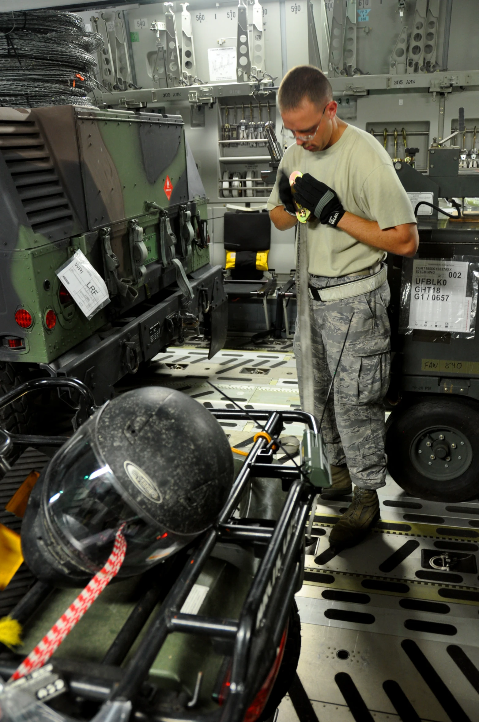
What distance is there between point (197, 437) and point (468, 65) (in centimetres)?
665

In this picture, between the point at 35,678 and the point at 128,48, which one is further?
the point at 128,48

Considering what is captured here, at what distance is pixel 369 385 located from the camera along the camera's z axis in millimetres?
2865

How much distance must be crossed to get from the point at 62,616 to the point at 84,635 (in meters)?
0.24

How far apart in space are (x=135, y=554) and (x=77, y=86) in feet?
13.0

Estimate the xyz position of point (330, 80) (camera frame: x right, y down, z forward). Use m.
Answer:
(0.97, -2.98, 6.36)

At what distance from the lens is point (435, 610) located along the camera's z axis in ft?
8.45

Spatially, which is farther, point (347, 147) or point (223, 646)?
point (347, 147)

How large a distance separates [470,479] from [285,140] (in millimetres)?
4750

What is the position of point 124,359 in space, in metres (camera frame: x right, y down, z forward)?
(-0.74, -0.01, 3.87)

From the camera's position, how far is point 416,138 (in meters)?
6.86

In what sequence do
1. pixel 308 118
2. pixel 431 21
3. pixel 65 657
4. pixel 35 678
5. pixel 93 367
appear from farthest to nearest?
pixel 431 21
pixel 93 367
pixel 308 118
pixel 65 657
pixel 35 678

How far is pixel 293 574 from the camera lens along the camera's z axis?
1.36 meters

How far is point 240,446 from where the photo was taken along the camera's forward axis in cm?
402

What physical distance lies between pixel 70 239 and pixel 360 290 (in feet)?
5.46

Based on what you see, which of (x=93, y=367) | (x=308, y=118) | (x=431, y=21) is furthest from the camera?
(x=431, y=21)

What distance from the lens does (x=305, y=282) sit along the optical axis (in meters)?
2.90

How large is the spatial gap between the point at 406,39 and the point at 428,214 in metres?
4.06

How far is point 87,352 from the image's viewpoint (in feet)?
11.3

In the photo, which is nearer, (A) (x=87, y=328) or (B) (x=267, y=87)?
(A) (x=87, y=328)

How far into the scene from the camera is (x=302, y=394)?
3.15 metres

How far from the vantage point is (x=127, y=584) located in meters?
1.44

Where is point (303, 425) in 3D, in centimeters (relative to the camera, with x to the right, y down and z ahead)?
(46, 47, 433)
